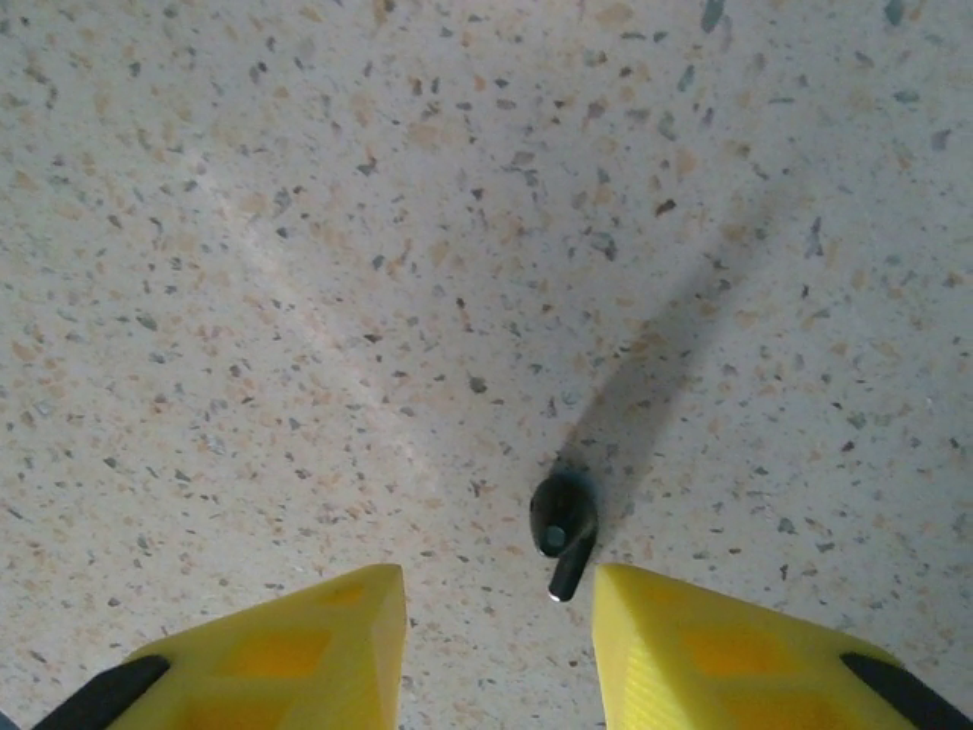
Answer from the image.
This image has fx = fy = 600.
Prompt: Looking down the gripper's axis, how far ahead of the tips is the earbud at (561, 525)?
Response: 22 millimeters

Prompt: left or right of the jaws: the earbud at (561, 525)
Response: right

